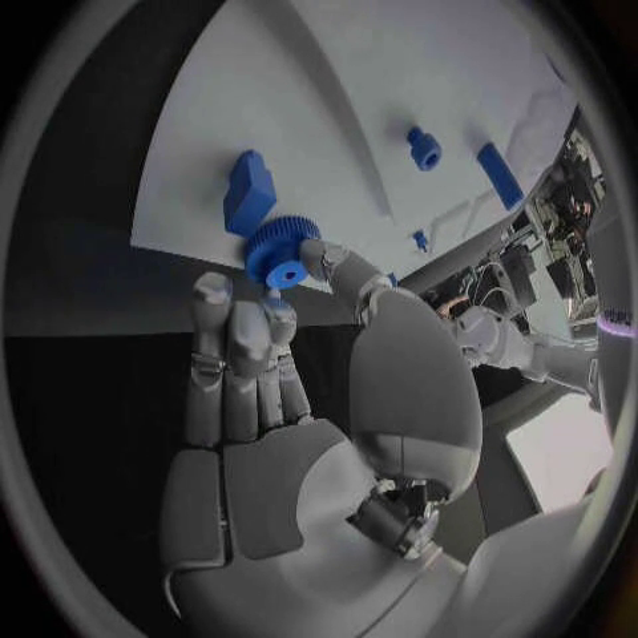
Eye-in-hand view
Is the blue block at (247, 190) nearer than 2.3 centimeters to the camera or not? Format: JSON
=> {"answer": false}
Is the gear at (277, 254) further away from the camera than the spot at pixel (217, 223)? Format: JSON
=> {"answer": true}
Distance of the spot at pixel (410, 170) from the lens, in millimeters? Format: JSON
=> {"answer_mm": 83}
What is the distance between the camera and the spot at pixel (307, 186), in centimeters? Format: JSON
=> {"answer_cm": 9.2}
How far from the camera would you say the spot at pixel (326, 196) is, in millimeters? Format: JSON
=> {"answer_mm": 103}
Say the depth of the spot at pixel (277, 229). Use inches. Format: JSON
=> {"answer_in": 4.2}
